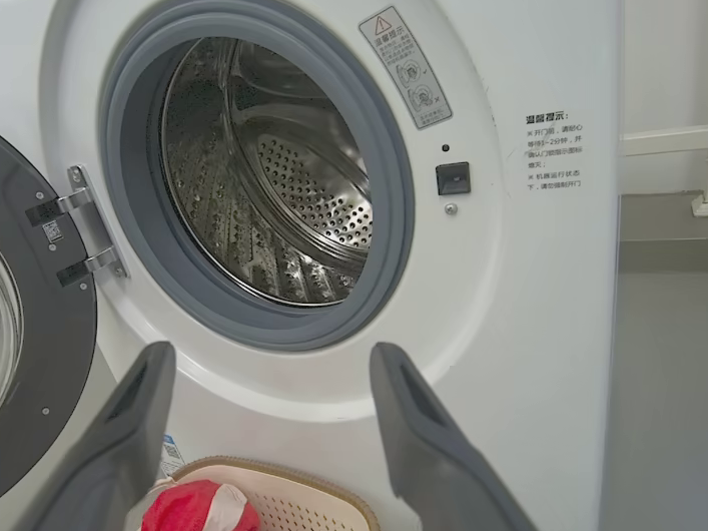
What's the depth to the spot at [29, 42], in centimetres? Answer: Approx. 40 centimetres.
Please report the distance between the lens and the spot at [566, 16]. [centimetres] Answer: Approx. 27 centimetres.
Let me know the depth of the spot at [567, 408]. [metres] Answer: Approx. 0.38 metres.
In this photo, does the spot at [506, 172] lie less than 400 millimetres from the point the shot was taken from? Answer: Yes.
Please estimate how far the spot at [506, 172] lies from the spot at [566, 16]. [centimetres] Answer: Approx. 9 centimetres.
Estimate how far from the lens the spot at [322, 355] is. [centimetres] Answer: Approx. 48 centimetres.
